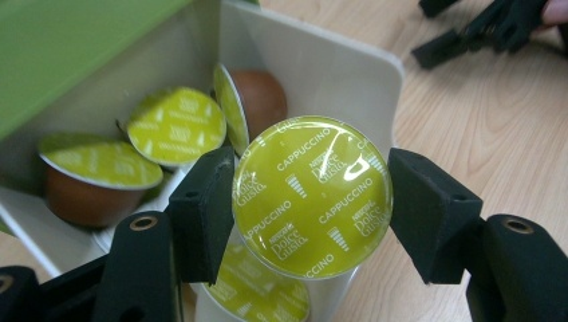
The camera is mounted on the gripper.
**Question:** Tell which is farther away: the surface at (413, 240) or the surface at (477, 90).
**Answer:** The surface at (477, 90)

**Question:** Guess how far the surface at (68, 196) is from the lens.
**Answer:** ~125 mm

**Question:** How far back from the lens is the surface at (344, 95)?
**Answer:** ~152 mm

